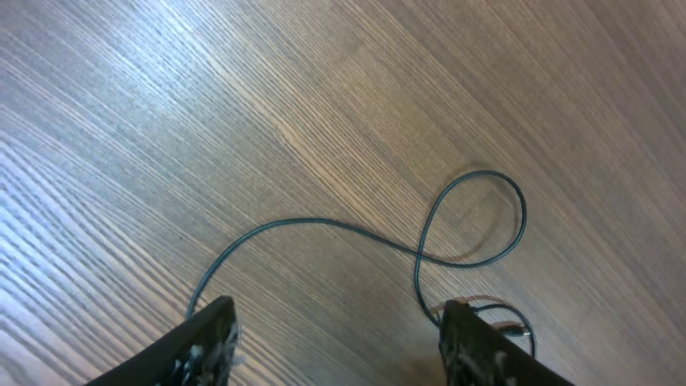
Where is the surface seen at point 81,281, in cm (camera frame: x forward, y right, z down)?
(23.7, -18.0, 6.0)

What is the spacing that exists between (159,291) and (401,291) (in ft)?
0.612

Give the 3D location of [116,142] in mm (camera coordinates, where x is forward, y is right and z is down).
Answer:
(236, -156, -35)

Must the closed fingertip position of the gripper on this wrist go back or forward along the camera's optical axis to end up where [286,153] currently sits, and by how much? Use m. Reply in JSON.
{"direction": "forward", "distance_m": 0.167}

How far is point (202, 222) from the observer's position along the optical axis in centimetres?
25.2

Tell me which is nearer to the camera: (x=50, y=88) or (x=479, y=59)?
(x=50, y=88)

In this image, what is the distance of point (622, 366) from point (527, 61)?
32.2 centimetres

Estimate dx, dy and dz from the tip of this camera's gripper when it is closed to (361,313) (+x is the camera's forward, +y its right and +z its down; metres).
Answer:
(0.190, 0.016, 0.065)

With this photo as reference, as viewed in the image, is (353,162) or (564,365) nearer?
(353,162)

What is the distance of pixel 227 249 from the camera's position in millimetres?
257

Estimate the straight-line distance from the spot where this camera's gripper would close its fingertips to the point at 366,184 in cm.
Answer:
18.8

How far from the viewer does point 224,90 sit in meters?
0.249

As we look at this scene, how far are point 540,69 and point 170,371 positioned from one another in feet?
1.155

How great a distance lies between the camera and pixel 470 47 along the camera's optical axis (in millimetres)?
291

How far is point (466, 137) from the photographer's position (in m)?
0.296

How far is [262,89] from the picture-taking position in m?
0.255

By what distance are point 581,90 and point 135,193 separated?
386 millimetres

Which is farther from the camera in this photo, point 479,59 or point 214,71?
point 479,59

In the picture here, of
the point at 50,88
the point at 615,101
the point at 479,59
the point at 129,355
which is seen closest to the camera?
the point at 50,88

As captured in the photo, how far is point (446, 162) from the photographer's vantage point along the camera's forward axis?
0.293m

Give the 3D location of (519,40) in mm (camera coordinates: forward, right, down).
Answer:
(301, 153, -134)

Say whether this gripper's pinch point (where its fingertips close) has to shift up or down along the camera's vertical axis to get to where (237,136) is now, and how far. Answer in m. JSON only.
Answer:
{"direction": "up", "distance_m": 0.075}

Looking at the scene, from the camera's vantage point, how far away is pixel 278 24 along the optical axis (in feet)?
0.836

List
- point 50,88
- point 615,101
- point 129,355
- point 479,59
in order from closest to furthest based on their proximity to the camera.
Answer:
1. point 50,88
2. point 129,355
3. point 479,59
4. point 615,101

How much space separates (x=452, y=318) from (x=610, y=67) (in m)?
0.360

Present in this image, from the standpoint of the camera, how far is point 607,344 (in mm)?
347

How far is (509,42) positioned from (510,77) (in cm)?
3.0
